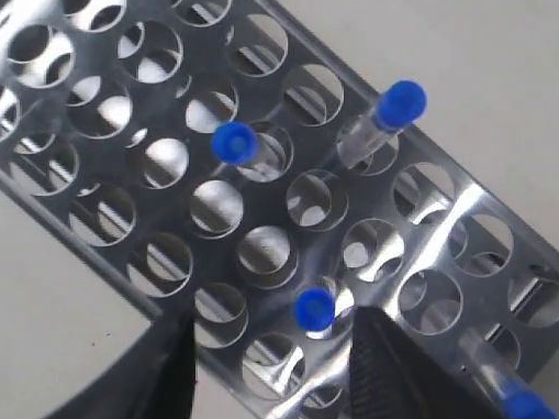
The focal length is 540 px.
(1) How wide is the blue cap located at column 236, row 142 from the gripper's point of view?
Solution: 1.3 centimeters
(2) Say the depth of the blue cap located at column 236, row 142.
Solution: 15.3 centimeters
